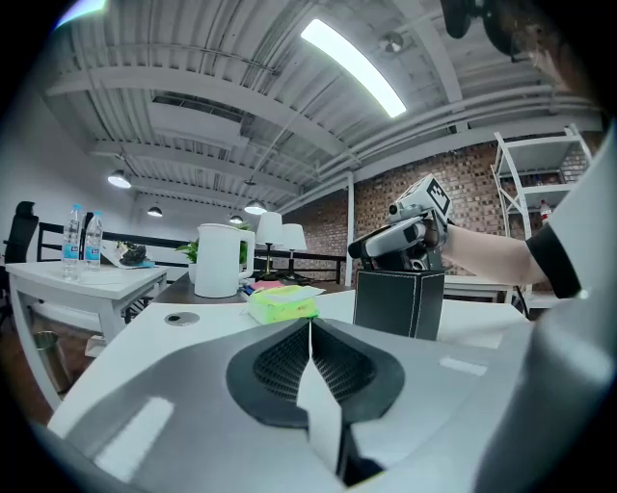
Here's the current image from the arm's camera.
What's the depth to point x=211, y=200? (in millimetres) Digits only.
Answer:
4620
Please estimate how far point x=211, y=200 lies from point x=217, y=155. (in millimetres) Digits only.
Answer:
2449
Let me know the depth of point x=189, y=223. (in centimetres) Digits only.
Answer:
425.7
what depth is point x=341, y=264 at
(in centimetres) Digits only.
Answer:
264.7
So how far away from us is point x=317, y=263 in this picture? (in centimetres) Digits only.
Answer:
324.3
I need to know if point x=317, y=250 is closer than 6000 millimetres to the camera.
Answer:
yep
